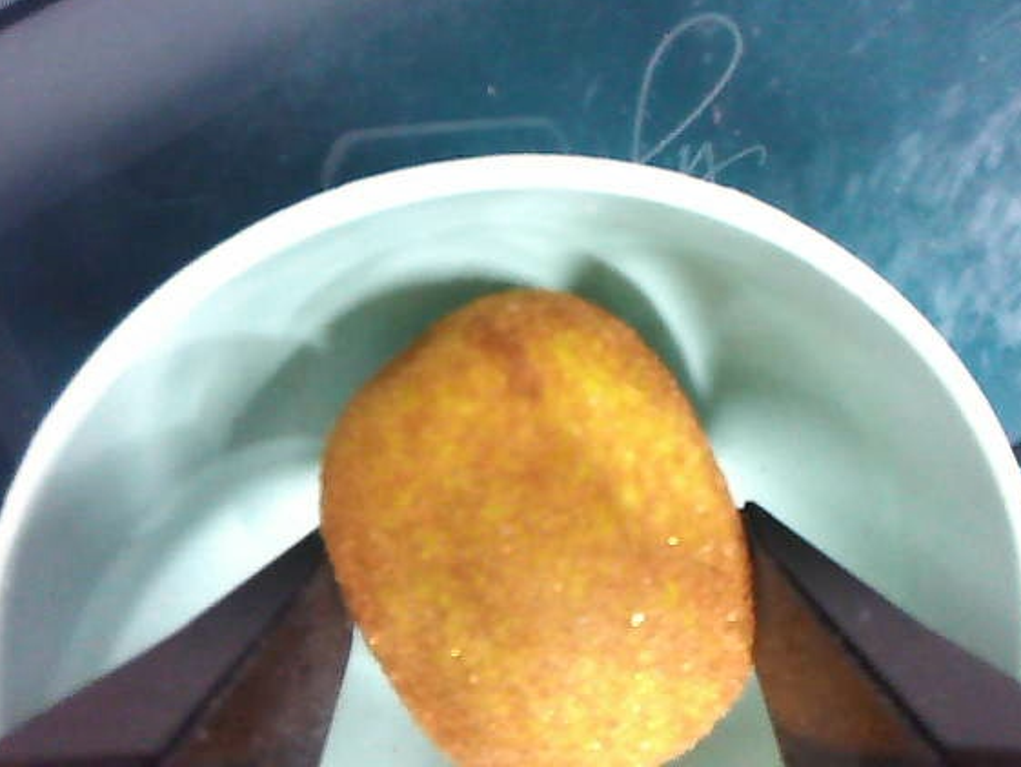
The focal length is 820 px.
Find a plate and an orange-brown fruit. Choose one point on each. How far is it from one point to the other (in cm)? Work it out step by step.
Plate: at (830, 421), depth ≈ 11.0 cm
Orange-brown fruit: at (539, 531), depth ≈ 9.7 cm
Difference in the image plane ≈ 4.0 cm
Depth difference = 11.0 − 9.7 = 1.3 cm
Straight-line distance = √(difference in the image plane² + depth difference²) = √(4.0² + 1.3²) = 4.2 cm
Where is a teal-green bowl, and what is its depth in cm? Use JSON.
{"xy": [867, 367], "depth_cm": 9.8}
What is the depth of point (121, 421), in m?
0.09
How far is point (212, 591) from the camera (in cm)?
12.5
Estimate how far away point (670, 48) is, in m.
0.14
